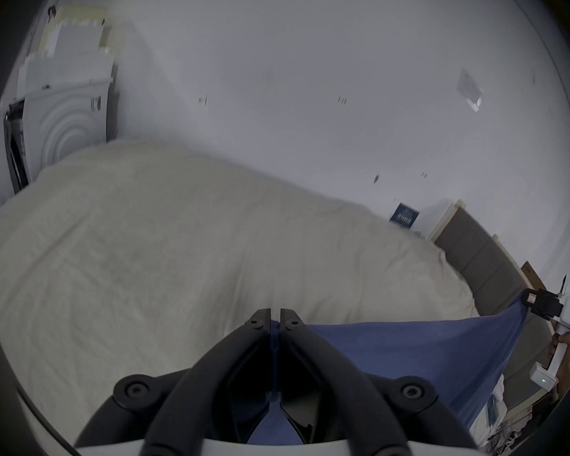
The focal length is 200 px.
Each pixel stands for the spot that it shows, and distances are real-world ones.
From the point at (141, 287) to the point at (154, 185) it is 0.383 meters.
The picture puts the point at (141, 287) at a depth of 0.294 meters.
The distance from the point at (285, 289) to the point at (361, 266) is 0.294 meters.
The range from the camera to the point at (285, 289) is 0.425 meters.
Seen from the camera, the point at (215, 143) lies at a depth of 0.903 meters.
